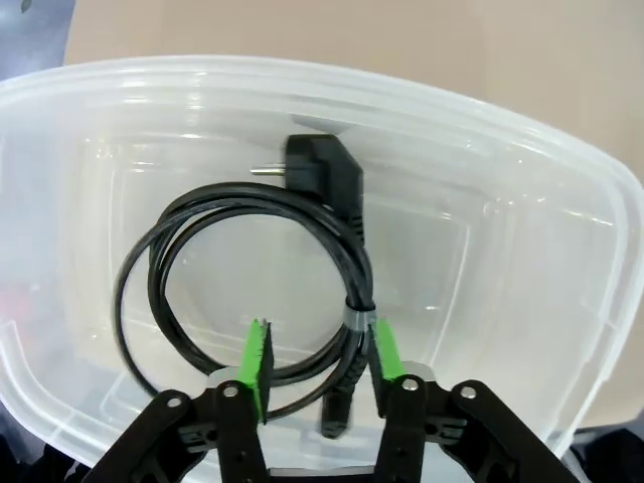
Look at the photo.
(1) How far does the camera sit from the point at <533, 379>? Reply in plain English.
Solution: About 24.8 cm.
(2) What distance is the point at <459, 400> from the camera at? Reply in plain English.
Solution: The camera is 9.7 cm from the point at <459, 400>.
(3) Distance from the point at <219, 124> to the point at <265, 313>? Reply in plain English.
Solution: roughly 12.8 cm
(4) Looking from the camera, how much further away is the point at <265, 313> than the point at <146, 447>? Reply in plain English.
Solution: The point at <265, 313> is 16.5 cm farther back.
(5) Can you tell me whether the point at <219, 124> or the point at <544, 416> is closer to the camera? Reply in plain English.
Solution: Closer: the point at <219, 124>
